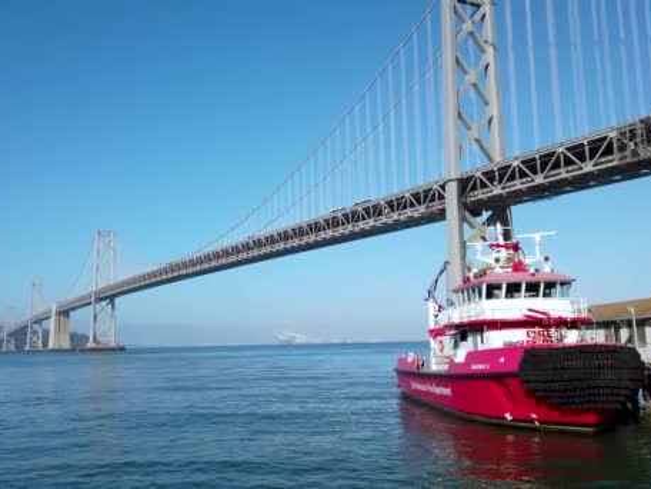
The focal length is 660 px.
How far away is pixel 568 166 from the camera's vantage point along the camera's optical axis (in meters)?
35.8

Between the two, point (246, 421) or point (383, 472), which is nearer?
point (383, 472)

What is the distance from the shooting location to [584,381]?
20085 mm

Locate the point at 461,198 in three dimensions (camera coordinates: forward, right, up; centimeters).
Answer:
(4056, 825, 281)

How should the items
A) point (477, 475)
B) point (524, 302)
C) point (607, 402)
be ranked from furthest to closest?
point (524, 302), point (607, 402), point (477, 475)

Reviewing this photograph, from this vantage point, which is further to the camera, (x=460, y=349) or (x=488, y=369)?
(x=460, y=349)

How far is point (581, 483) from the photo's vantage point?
15.6 metres

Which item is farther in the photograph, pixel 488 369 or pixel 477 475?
pixel 488 369

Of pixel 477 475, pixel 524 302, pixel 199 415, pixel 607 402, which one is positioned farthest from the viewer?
pixel 199 415

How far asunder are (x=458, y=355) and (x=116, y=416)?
14.9m

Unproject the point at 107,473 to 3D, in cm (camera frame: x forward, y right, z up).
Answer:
(1730, -572, -602)

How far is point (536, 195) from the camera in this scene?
38322 millimetres

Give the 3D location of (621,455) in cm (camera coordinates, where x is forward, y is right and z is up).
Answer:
(1852, 814, -579)

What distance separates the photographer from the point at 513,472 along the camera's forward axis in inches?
664

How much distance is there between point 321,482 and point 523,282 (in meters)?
11.5

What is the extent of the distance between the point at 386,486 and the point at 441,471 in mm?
2180

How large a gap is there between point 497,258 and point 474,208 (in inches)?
598

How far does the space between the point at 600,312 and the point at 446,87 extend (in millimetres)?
16625

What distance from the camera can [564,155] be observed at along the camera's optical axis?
3587 cm

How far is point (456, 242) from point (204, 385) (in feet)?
66.9

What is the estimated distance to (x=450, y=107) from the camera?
41987 mm

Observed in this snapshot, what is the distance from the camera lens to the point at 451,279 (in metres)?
37.4

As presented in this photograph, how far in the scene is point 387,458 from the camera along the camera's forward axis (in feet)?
63.1
